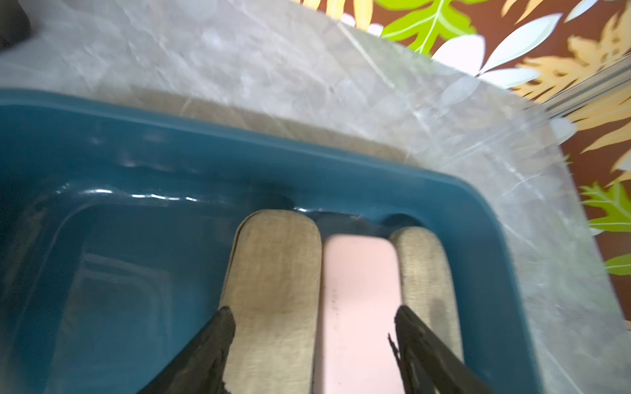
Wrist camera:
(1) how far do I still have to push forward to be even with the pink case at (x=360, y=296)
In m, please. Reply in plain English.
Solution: The pink case at (x=360, y=296) lies ahead of the gripper tips, along the gripper axis, by 0.053 m.
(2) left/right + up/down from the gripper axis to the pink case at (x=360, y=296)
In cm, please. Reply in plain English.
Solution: The in-plane displacement from the gripper axis to the pink case at (x=360, y=296) amounts to 3.4 cm right and 5.0 cm down.
